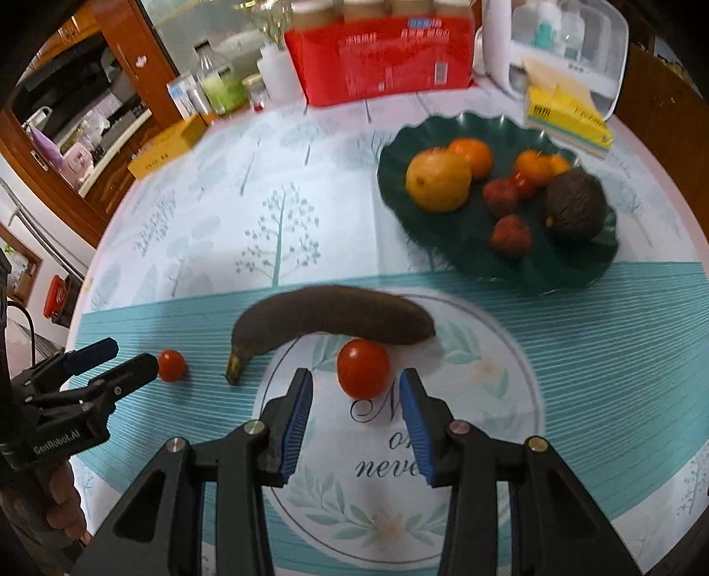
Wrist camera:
With the gripper camera view in mind, would the larger tomato near [364, 368] be narrower than 17mm? Reply YES or NO.
NO
Can you tell me if the dark green wavy plate near [443, 121] is right or left of the yellow box near [165, 146] in this shot?
Right
The small tomato near [172, 365] is staying where it is; to get the yellow box near [165, 146] there, must it go farther from the camera or closer to it?
Closer
Determine if the dark green wavy plate near [443, 121] sits right or left of the small tomato near [172, 365] in the picture.
Right
Which horizontal direction in the frame leads the larger tomato near [364, 368] to the yellow box near [165, 146]?
Left
